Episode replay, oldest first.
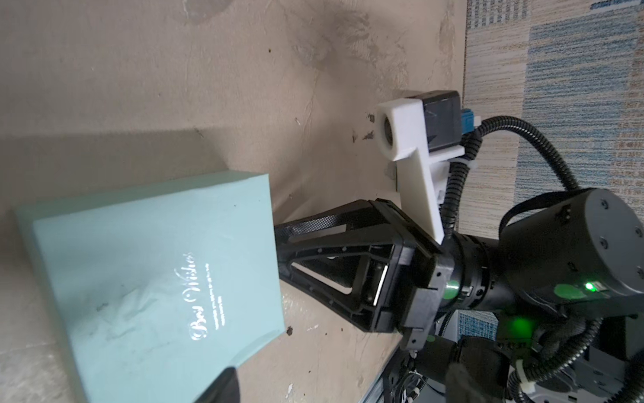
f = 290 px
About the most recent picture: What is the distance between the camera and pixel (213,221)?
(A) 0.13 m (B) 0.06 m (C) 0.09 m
A
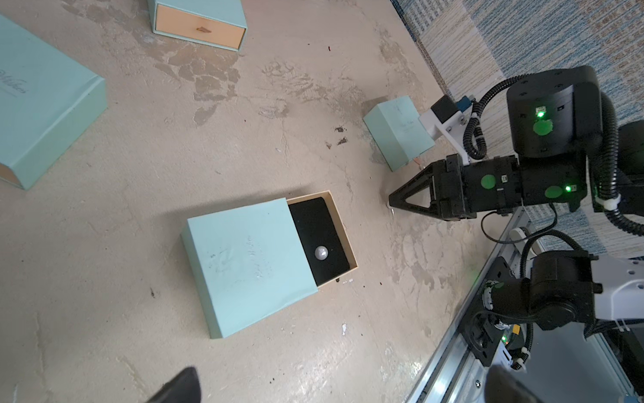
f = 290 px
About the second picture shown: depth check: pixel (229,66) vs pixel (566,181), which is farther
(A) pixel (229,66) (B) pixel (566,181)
A
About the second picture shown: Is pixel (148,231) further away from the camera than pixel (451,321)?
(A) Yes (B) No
B
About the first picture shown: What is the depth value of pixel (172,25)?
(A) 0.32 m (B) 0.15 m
B
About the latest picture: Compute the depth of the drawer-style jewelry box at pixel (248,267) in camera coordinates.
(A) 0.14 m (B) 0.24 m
B
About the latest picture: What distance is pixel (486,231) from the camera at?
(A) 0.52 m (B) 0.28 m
A
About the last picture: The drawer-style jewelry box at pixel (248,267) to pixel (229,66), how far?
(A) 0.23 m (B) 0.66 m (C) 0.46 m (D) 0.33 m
A
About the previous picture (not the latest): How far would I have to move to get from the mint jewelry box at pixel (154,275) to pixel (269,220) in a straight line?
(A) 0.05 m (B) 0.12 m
A
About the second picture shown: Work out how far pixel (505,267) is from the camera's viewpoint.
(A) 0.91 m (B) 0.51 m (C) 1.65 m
B
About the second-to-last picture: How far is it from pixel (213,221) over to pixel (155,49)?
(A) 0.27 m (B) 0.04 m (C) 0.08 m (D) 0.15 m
C
